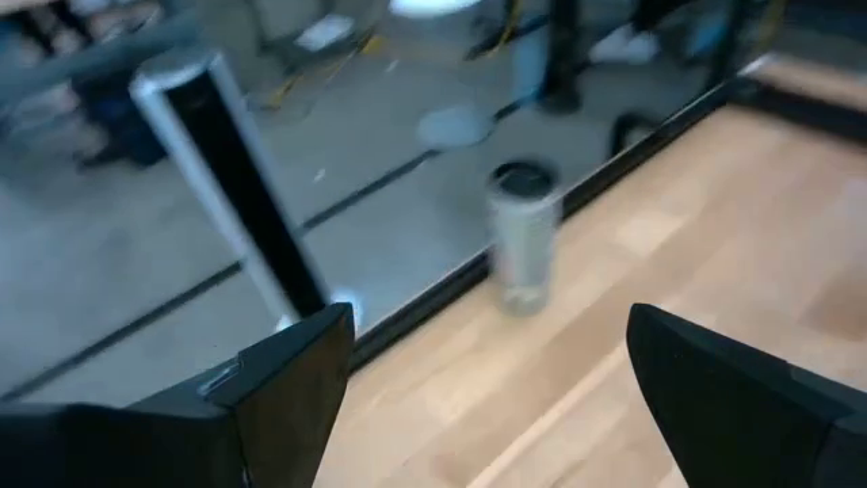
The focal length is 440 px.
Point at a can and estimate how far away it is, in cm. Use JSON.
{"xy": [524, 178], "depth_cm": 35.9}
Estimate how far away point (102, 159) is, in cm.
240.7
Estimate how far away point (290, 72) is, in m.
3.053
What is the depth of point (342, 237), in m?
1.836
